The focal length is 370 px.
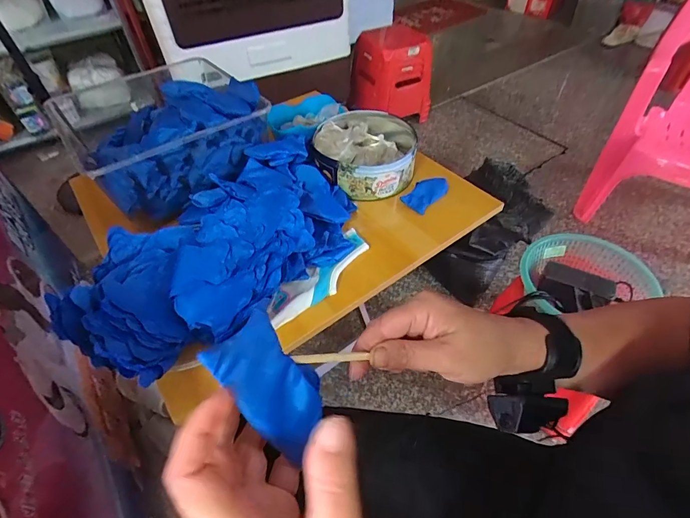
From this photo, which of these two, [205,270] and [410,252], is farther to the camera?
[410,252]

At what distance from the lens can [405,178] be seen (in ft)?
2.17

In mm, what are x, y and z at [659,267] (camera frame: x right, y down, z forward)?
(931, 24, 1105)

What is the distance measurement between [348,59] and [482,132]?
0.65m

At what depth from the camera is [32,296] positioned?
2.245ft

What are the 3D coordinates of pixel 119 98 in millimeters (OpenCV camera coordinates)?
(-963, -685, 1595)

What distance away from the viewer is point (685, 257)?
3.662 feet

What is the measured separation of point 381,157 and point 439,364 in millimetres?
520

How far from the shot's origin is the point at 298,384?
0.23 meters

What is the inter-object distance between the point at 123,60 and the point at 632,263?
2.06 meters

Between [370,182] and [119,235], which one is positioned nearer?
[119,235]

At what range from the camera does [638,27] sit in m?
2.01

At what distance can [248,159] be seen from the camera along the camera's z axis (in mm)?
627

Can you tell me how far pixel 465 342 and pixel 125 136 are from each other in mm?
704

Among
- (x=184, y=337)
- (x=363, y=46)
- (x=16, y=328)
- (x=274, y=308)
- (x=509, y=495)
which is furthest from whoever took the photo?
(x=363, y=46)

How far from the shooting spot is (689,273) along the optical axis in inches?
42.71

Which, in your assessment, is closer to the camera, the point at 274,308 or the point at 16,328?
the point at 274,308

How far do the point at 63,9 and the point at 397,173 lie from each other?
1526 mm

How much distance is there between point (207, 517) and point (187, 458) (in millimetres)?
28

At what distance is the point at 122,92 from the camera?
1598 mm

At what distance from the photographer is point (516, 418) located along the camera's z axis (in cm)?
28.9

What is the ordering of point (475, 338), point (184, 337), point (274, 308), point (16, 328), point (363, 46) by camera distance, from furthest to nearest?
point (363, 46)
point (16, 328)
point (274, 308)
point (184, 337)
point (475, 338)

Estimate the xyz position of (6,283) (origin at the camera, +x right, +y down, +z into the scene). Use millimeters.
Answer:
(-563, 41, 620)
